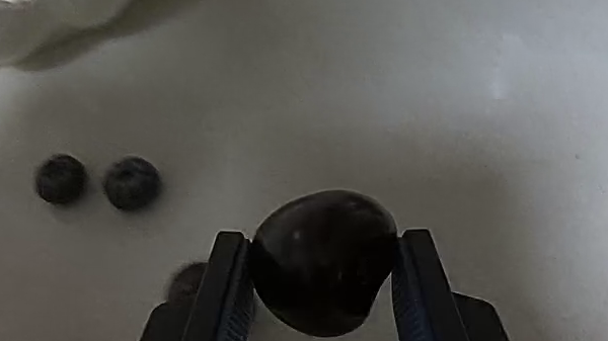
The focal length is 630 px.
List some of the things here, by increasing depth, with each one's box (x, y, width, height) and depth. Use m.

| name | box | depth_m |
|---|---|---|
| blueberry | [103, 157, 59, 54] | 0.228 |
| blueberry | [34, 154, 53, 52] | 0.232 |

